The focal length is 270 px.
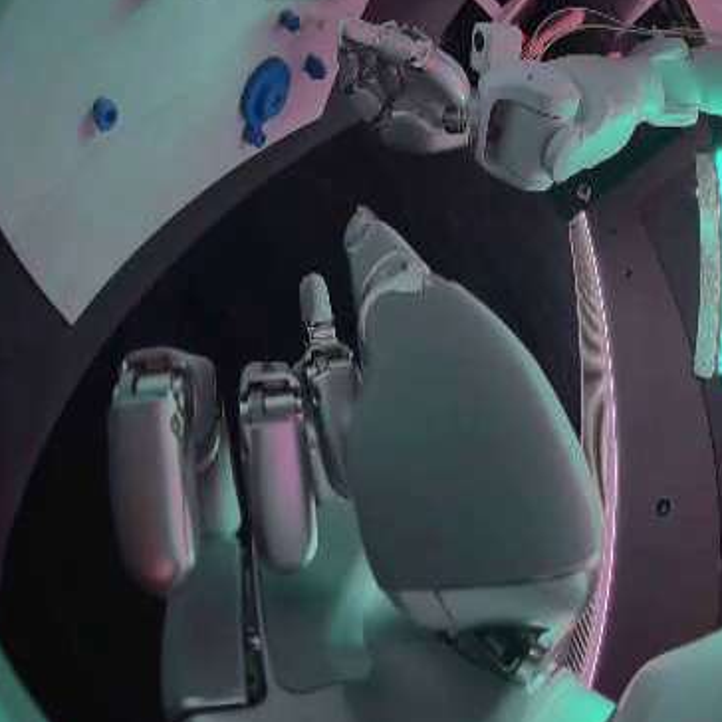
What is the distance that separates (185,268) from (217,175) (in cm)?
10.7

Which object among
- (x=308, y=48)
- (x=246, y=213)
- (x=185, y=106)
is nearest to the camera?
(x=185, y=106)

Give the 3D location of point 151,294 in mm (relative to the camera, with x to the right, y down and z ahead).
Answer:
(-254, -59, 267)

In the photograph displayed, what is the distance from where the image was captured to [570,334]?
140.2cm

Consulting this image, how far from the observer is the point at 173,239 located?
26.2cm

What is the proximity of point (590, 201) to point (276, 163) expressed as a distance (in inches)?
127.16

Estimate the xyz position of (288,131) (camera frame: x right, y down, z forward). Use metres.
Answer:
(-0.104, -0.245, 0.305)

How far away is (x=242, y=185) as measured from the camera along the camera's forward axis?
332 millimetres

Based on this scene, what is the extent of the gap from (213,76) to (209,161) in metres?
0.082

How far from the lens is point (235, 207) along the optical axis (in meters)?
0.346

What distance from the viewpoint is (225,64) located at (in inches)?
5.77

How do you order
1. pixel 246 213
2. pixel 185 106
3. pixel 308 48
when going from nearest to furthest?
pixel 185 106, pixel 308 48, pixel 246 213

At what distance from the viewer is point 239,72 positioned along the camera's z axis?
165 mm

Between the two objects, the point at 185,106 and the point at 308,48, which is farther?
the point at 308,48

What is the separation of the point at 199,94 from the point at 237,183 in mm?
178

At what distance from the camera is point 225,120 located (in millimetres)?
194

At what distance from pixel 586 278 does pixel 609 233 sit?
55.3 centimetres

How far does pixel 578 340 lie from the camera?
4.829 feet

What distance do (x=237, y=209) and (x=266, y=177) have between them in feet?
0.226

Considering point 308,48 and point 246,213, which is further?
point 246,213

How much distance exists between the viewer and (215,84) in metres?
0.154

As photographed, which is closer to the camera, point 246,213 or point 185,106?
point 185,106

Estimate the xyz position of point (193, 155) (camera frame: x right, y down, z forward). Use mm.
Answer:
(-158, -146, 192)
